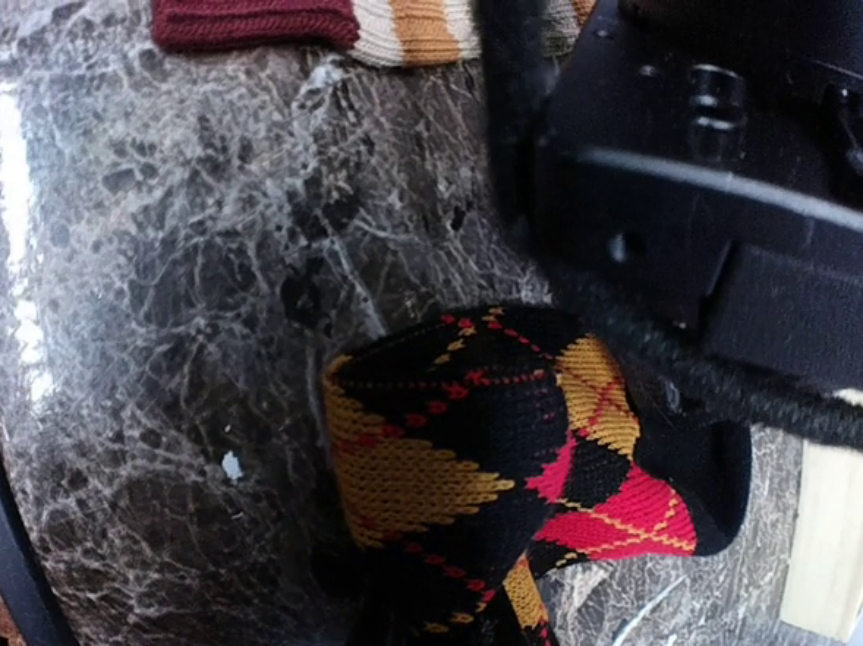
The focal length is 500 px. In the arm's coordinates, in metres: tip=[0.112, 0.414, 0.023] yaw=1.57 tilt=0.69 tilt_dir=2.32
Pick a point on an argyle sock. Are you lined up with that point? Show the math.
Argyle sock: pixel (491, 443)
Going straight down, the gripper lands at: (406, 585)
Offset right in the picture ≈ -0.005 m (as if seen from straight overhead; perspective puts the point's pixel right of the landing spot)
Offset up in the picture ≈ 0.039 m
Picture right, in the arm's axes = (cos(yaw), sin(yaw)) = (cos(1.57), sin(1.57)) = (0.001, 1.000)
Picture up, in the arm's axes = (-sin(yaw), cos(yaw)) = (-1.000, 0.001)
Move = offset right × picture right + offset up × picture up = -0.005 × (0.001, 1.000) + 0.039 × (-1.000, 0.001) = (-0.039, -0.005) m
Goal = tip + move = (0.112, 0.414) + (-0.039, -0.005) = (0.073, 0.409) m
Distance to move = √((-0.039)² + (-0.005)²) = 0.039 m
Lined up (within 0.02 m)? 0.039 ≥ 0.02, so no
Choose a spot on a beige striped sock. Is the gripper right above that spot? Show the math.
Beige striped sock: pixel (403, 32)
Going straight down, the gripper lands at: (406, 585)
Offset right in the picture ≈ -0.007 m
Offset up in the picture ≈ 0.118 m
Picture right, in the arm's axes = (cos(yaw), sin(yaw)) = (cos(1.57), sin(1.57)) = (0.001, 1.000)
Picture up, in the arm's axes = (-sin(yaw), cos(yaw)) = (-1.000, 0.001)
Move = offset right × picture right + offset up × picture up = -0.007 × (0.001, 1.000) + 0.118 × (-1.000, 0.001) = (-0.118, -0.007) m
Goal = tip + move = (0.112, 0.414) + (-0.118, -0.007) = (-0.006, 0.407) m
Distance to move = √((-0.118)² + (-0.007)²) = 0.118 m
Lined up (within 0.02 m)? 0.118 ≥ 0.02, so no
